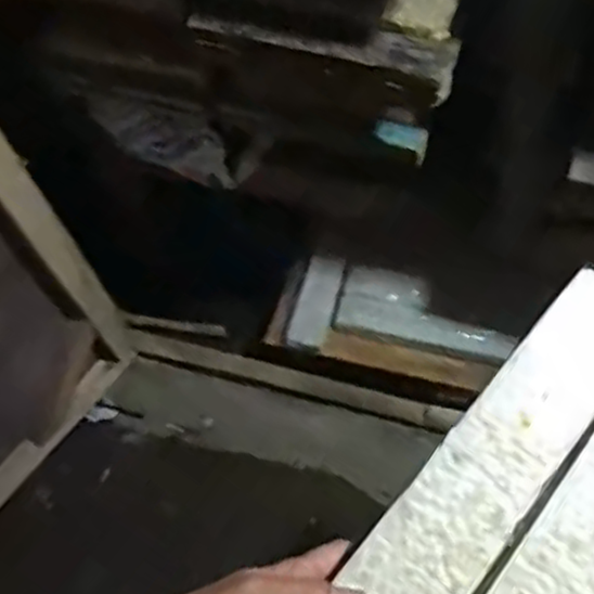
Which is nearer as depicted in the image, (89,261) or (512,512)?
(512,512)

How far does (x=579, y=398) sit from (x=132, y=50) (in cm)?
83.2

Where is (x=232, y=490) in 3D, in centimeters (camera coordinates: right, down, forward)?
(-12.6, 38.3, 162.8)

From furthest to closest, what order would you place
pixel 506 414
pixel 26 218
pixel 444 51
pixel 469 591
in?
pixel 26 218, pixel 444 51, pixel 506 414, pixel 469 591

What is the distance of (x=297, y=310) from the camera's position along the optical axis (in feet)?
4.84

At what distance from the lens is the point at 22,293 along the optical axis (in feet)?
4.57

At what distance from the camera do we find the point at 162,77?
114.3cm

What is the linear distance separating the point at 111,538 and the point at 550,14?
1219 millimetres

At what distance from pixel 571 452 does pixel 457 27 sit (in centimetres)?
54.7

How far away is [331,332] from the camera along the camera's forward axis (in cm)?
148.1

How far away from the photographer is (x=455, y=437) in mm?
501

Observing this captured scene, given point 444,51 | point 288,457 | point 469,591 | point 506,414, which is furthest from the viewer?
point 288,457

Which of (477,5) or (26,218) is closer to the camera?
(477,5)

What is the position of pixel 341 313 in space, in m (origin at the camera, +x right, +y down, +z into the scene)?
(0.086, 0.030, 1.487)

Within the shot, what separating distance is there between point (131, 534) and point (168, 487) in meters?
0.11

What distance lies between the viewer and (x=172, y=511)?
1.61 m

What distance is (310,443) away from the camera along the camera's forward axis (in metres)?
1.71

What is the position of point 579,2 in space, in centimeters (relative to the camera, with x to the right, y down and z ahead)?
(32.3, -33.6, 85.6)

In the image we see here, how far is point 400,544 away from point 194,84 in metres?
0.83

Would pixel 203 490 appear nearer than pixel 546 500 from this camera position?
No

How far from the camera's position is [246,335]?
5.791 feet

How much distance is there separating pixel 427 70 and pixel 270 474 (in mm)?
1026

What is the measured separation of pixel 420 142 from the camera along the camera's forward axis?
100.5 centimetres
